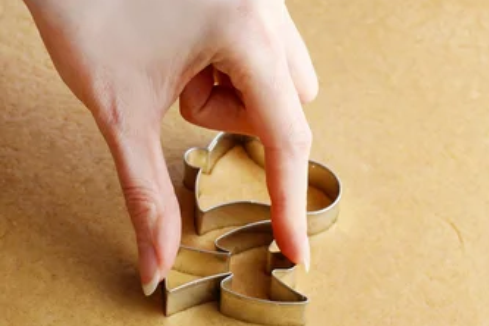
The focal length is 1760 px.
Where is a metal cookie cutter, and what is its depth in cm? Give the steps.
Pixel: (243, 241)
Edges: (234, 317), (257, 140)
Apparent size = sqrt((257 - 234)**2 + (317 - 140)**2) = 178 px
True size ~ 5.6 cm
Distance from the camera = focal length * true size / apparent size = 1760 * 5.6 / 178 = 55.4 cm
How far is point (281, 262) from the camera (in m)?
0.554
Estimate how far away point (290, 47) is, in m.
0.545
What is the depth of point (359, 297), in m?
0.558
